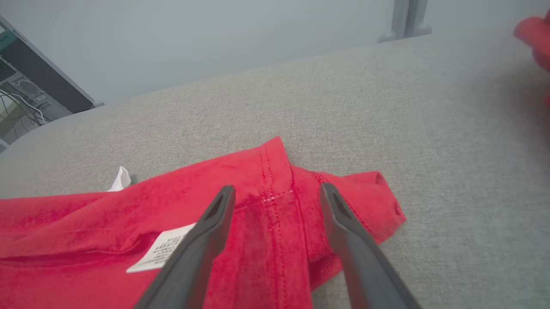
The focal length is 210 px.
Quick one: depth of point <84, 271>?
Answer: It's roughly 141 millimetres from the lens.
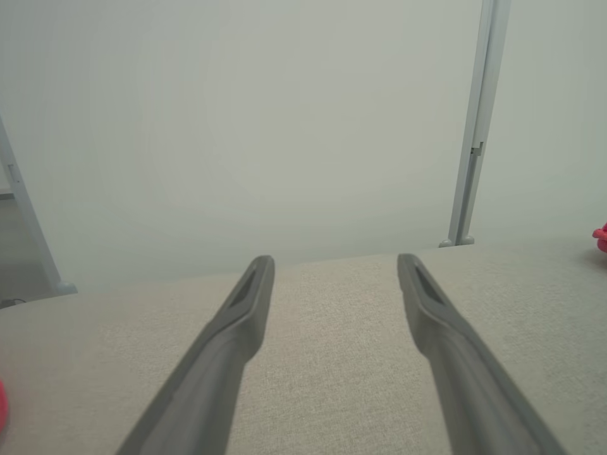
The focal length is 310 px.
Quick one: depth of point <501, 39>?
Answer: It's roughly 645 millimetres from the lens.
